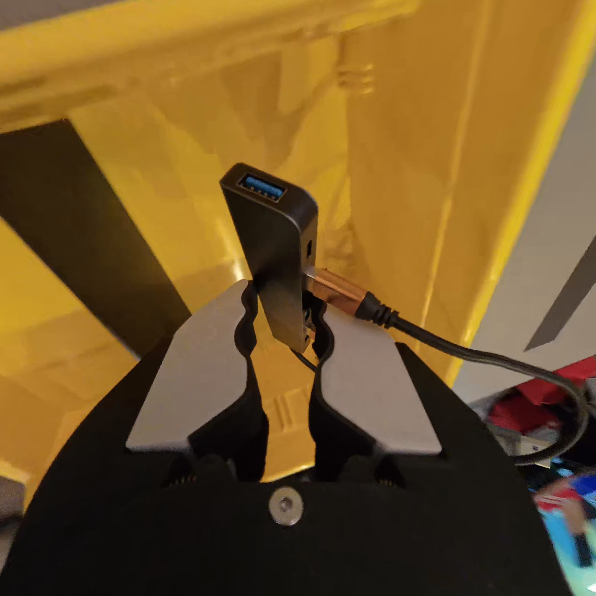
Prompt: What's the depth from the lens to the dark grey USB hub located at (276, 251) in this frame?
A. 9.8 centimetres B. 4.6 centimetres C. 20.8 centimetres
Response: A.

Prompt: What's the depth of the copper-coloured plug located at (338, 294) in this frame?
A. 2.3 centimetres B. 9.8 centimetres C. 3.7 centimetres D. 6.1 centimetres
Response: B.

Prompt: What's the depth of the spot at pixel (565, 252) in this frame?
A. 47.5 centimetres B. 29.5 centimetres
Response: B.

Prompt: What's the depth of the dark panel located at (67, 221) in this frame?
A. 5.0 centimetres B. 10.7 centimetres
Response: B.

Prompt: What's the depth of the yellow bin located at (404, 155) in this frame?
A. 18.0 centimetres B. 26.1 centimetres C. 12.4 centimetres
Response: C.

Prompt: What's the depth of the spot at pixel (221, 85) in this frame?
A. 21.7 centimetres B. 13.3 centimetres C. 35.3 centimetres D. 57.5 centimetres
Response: B.

